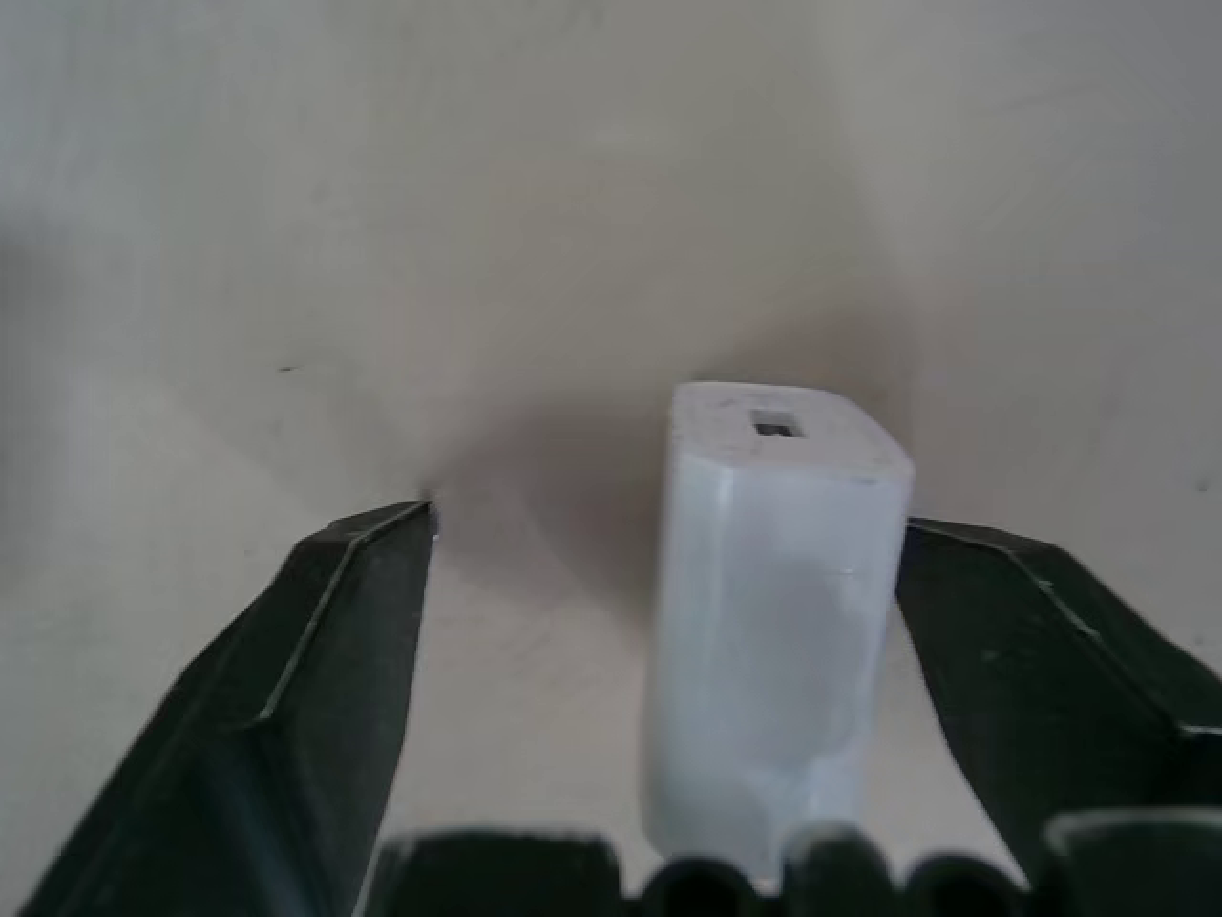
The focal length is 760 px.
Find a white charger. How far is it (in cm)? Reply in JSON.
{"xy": [787, 486], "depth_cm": 7.6}
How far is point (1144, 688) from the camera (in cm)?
6.0
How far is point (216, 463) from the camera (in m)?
0.107
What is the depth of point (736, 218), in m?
0.094
